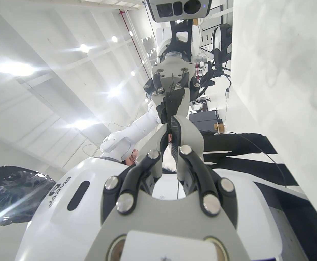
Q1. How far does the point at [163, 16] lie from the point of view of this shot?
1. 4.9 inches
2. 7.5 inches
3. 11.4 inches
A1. 1

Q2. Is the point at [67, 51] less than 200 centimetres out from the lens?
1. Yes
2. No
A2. 2

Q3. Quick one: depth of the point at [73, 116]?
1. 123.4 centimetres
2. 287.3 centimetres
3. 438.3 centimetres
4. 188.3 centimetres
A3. 3

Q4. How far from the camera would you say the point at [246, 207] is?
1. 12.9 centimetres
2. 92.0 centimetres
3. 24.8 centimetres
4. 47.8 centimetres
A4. 3

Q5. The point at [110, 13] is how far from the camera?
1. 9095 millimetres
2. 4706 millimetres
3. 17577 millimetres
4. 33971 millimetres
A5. 2

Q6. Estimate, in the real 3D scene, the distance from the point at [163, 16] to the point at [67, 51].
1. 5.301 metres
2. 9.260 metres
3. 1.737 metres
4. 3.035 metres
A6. 1

